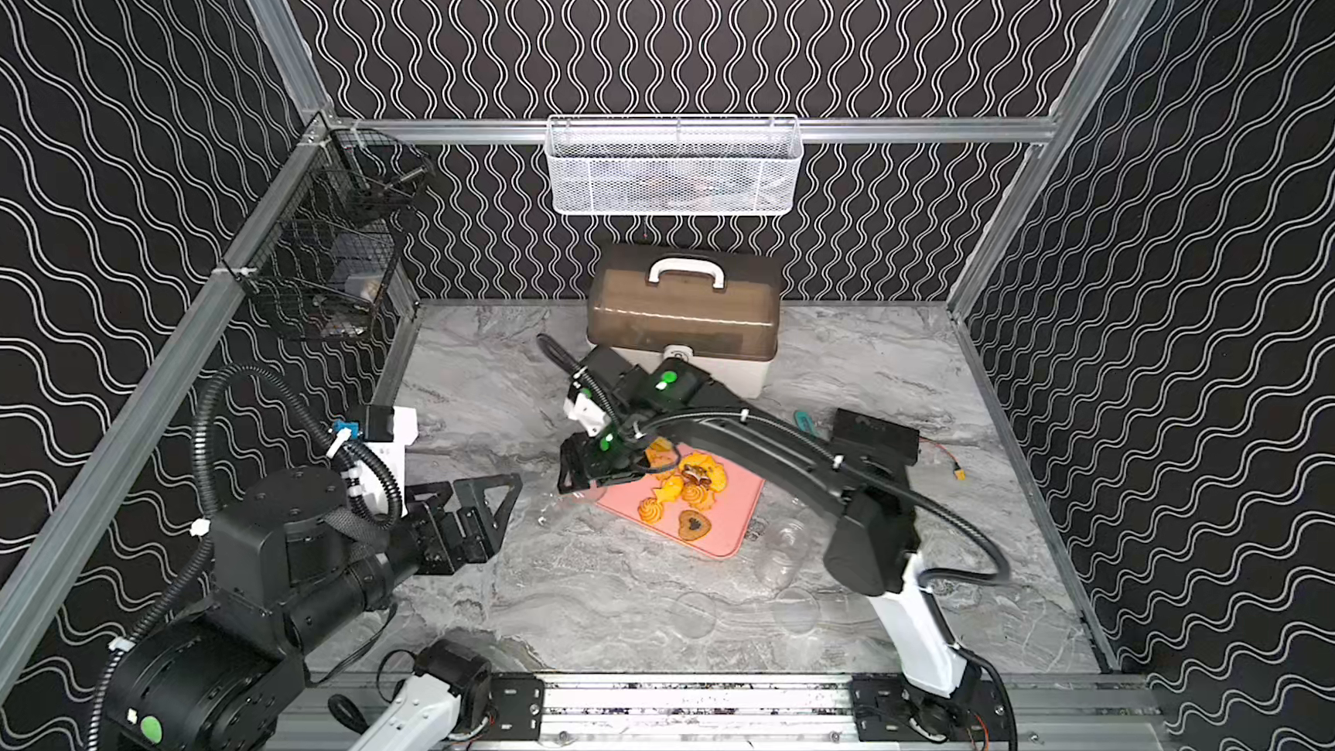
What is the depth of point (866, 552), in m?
0.50
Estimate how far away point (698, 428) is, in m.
0.57
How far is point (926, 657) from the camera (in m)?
0.61
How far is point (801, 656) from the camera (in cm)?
80.1
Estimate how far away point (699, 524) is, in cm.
90.8
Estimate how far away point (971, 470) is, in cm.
97.8
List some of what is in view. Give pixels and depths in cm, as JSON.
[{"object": "brown heart cookie", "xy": [691, 524], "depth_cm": 90.9}]
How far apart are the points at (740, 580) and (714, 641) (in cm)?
9.7
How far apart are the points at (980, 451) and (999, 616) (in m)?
0.29
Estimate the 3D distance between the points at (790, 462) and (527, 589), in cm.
51.4
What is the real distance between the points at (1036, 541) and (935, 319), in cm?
47.9
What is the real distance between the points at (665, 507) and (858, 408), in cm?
41.0
